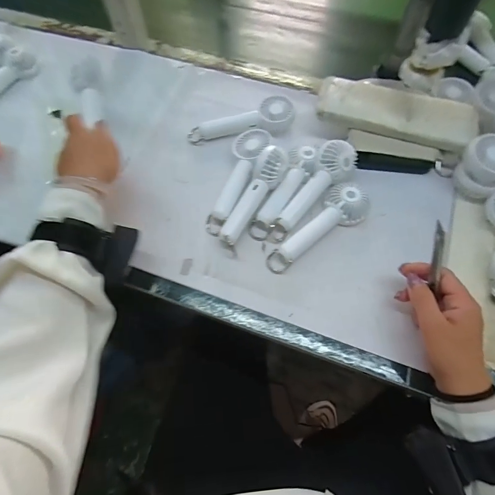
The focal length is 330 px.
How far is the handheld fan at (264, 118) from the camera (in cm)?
50.4
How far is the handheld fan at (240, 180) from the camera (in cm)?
45.9
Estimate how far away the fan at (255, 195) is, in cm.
43.3
